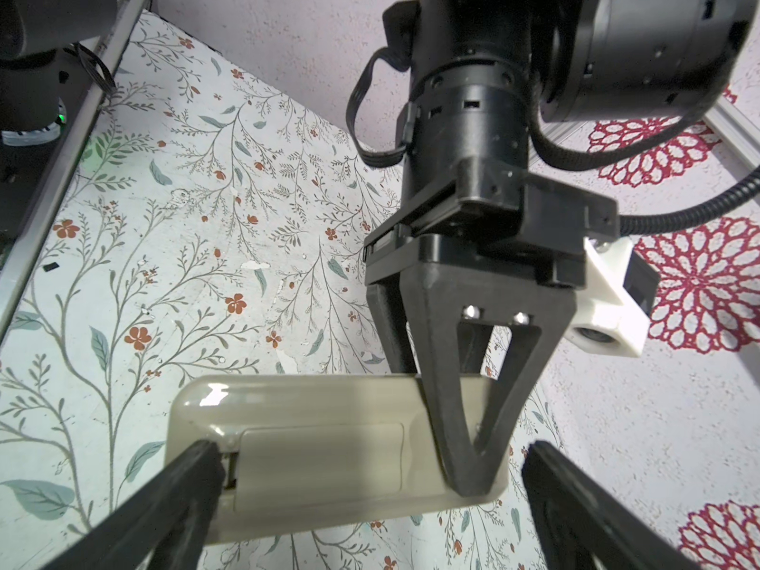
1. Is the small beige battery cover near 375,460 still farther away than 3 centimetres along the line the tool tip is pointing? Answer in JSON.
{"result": false}
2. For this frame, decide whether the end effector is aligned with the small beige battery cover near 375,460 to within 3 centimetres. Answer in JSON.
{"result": true}
